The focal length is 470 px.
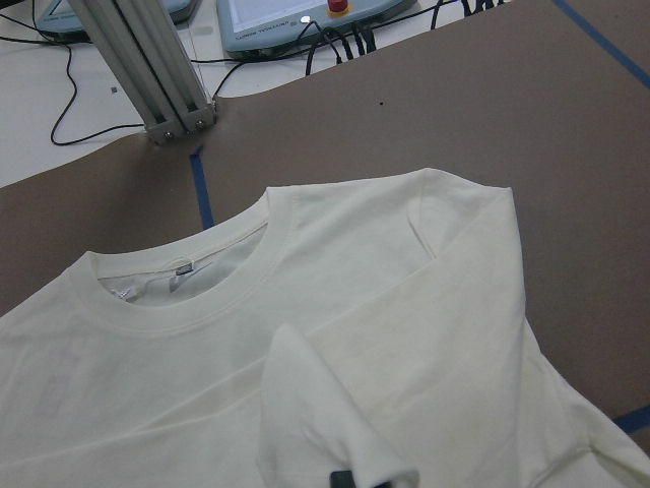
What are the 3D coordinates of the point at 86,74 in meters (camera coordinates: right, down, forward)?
(-0.391, -0.282, 0.773)

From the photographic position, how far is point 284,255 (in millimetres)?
374

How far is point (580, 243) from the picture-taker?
0.33 metres

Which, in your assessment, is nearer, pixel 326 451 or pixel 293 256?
pixel 326 451

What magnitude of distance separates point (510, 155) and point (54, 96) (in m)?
0.71

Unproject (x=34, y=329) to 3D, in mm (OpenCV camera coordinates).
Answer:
(-234, 67, 379)

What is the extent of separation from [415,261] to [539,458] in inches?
5.81

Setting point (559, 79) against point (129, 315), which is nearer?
point (129, 315)

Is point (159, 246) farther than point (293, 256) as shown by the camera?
Yes

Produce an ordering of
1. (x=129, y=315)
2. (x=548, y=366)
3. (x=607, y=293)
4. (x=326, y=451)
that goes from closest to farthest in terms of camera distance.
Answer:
1. (x=326, y=451)
2. (x=548, y=366)
3. (x=607, y=293)
4. (x=129, y=315)

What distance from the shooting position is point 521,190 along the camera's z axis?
1.206 ft

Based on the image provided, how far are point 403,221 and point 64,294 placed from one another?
0.937ft

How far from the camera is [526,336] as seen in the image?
30.1 centimetres

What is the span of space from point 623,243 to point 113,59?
421 millimetres

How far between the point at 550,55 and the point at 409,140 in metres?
0.16

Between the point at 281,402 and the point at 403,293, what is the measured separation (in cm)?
16.6

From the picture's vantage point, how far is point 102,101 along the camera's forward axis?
0.72 m

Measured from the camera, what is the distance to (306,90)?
0.48 m

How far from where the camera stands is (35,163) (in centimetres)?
67.0

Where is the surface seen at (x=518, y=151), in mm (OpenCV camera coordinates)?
(158, -78, 388)

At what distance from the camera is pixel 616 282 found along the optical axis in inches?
12.35

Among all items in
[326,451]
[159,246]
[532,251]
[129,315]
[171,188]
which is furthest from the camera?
[171,188]

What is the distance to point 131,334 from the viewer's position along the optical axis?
1.182 feet
